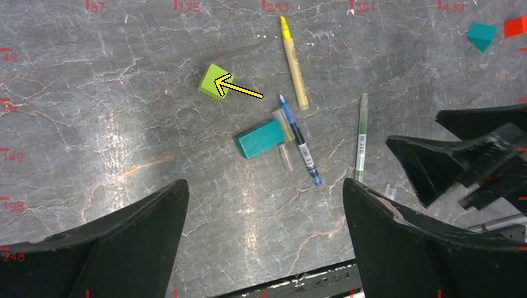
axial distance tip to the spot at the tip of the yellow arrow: 0.13 m
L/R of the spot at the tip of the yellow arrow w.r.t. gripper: Left
